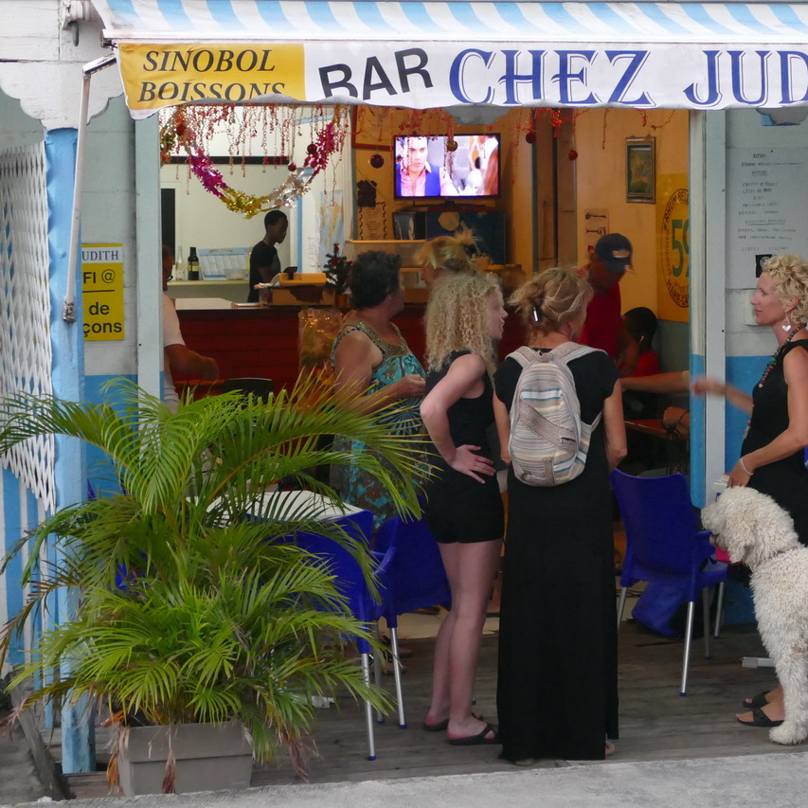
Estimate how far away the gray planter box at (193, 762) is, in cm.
702.3
